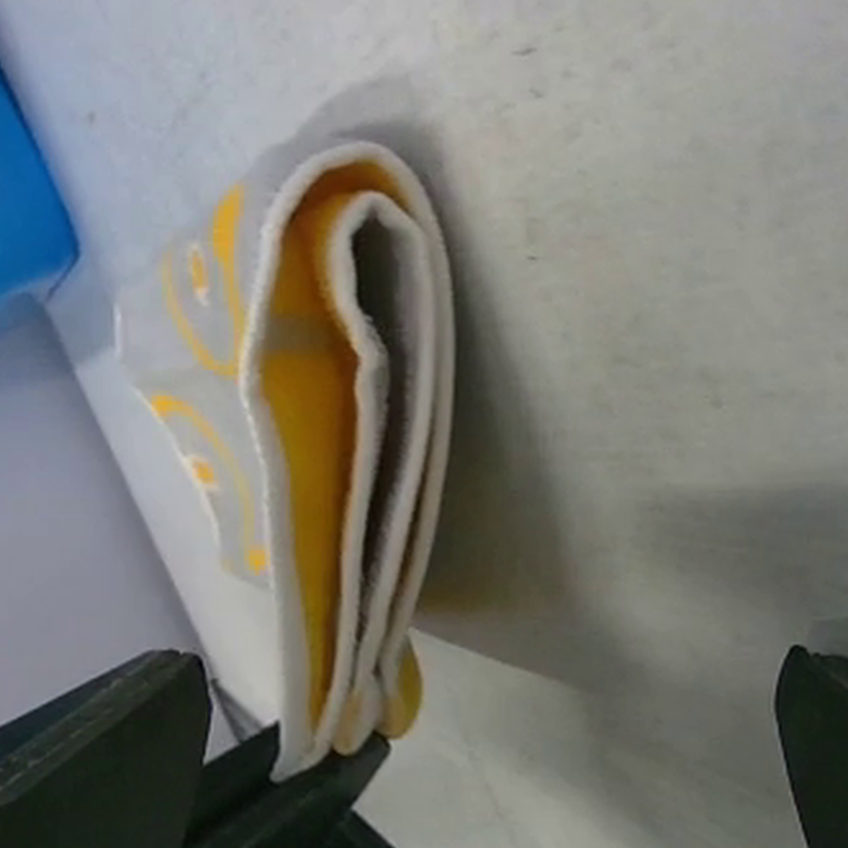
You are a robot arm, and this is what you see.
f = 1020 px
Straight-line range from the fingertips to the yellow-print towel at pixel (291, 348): 6.8 centimeters.
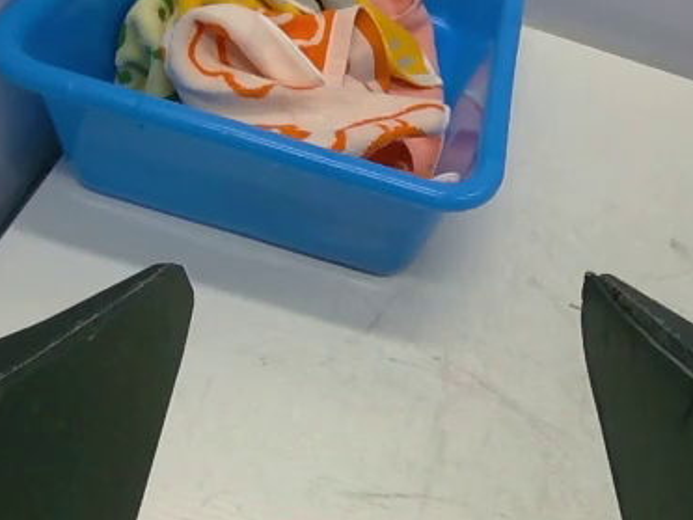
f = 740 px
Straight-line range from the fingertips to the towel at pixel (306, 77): 37.8 centimeters.
